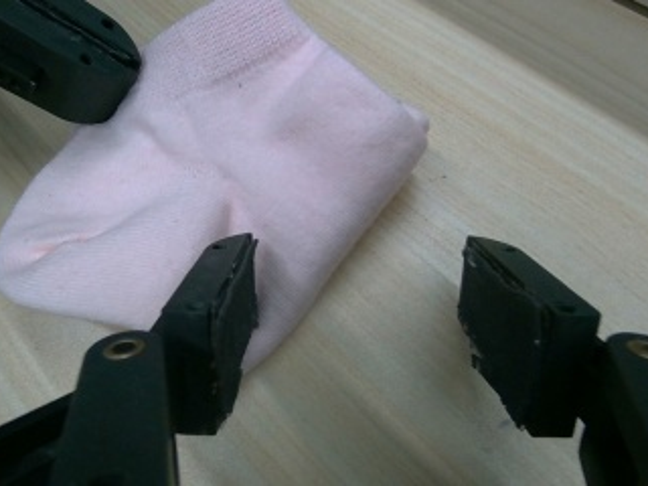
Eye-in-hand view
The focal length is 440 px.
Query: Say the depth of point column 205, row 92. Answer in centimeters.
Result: around 10 centimeters
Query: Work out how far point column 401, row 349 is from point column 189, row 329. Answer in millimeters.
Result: around 61 millimeters
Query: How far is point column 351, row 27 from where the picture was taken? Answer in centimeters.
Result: around 15 centimeters
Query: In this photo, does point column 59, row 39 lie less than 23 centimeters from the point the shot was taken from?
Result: yes
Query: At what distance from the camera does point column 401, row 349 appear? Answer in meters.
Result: around 0.11 meters
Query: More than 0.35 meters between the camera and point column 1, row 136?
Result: no
